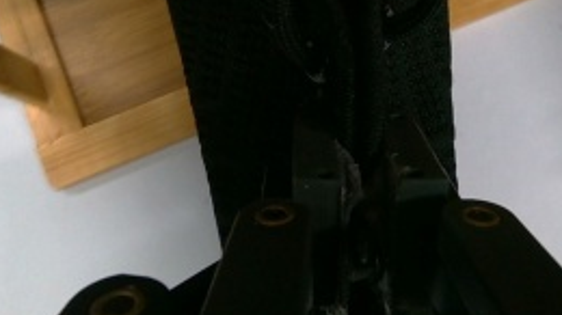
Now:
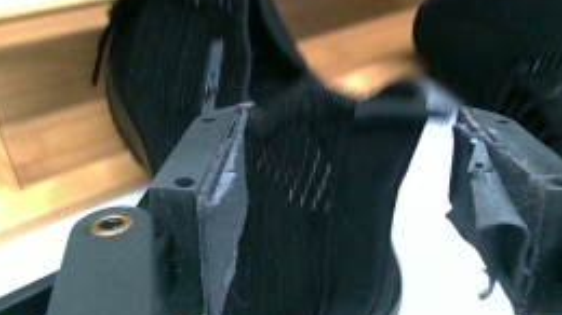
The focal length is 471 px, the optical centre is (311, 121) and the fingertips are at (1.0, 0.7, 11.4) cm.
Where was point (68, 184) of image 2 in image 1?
[134, 124]
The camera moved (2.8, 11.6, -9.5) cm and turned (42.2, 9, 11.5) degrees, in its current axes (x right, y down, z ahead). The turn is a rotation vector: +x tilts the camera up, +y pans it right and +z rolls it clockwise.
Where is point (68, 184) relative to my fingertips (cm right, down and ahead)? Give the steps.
In image 1: (134, 124)
Lens distortion: small
Without the rotation = (134, 124) rotated by (-42.2, -9, -11.5) degrees = (-5, 653)
Disparity in y = 653 - 184 = 469 px
Pixels from centre = 653 - 121 = 532 px
Depth = (focal length * move down - pixels from centre * move ahead) / disparity = (471 * 11.6 - 532 * (-9.5)) / 469 = (5463.6 - (-5054)) / 469 = 10517.6 / 469 = 22.4 cm
Right of the camera = (x - centre x) * depth / focal length = (68 - 311) * 22.4 / 471 = -11.6 cm
Down from the camera = (y - centre y) * depth / focal length = (184 - 121) * 22.4 / 471 = 3.0 cm
From the fingertips = (right, down, depth) - fingertips = (-11.6, 3.0, 22.4) - (1.0, 0.7, 11.4) = (-12.6, 2.3, 11.0) cm
If I closed now, would that point be between the fingertips? no
